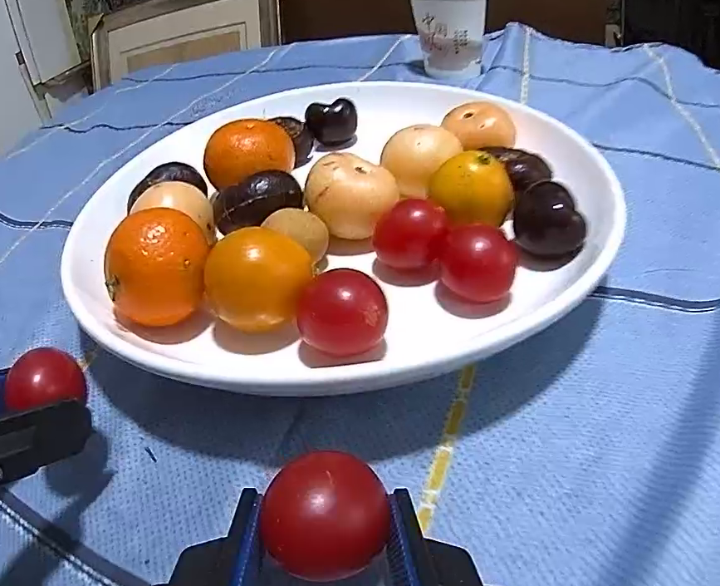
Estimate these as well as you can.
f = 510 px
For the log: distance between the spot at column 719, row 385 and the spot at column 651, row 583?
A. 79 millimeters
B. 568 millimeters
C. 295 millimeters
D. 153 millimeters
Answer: A. 79 millimeters
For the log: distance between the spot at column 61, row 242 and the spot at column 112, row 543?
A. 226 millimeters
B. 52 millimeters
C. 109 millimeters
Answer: A. 226 millimeters
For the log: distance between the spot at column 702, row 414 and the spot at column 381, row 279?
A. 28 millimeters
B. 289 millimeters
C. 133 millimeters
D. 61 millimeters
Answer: C. 133 millimeters
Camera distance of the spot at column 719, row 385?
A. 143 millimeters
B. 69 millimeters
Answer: A. 143 millimeters
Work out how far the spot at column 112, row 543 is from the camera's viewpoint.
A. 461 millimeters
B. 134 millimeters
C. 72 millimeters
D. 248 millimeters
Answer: B. 134 millimeters
